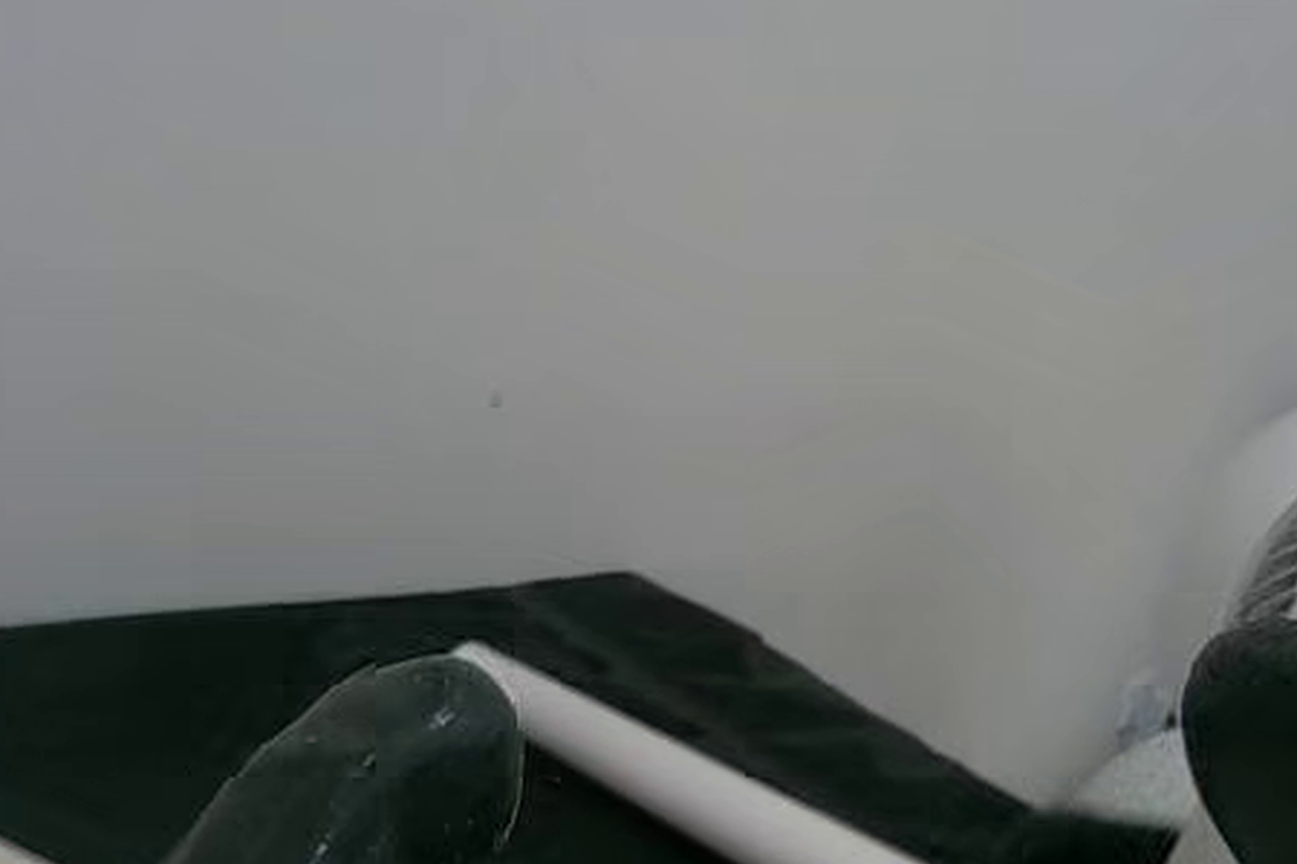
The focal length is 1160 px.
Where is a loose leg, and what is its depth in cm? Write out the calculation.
Position in the image: (686, 793)
Endpoints: (671, 826), (705, 759)
Apparent size = sqrt((705 - 671)^2 + (826 - 759)^2) = 75 px
Actual size: about 2.9 cm
Depth = focal length * actual size / apparent size = 1160 * 2.9 / 75 = 44.9 cm
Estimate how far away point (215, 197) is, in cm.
45.7
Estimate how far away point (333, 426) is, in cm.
53.8
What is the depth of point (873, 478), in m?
0.819
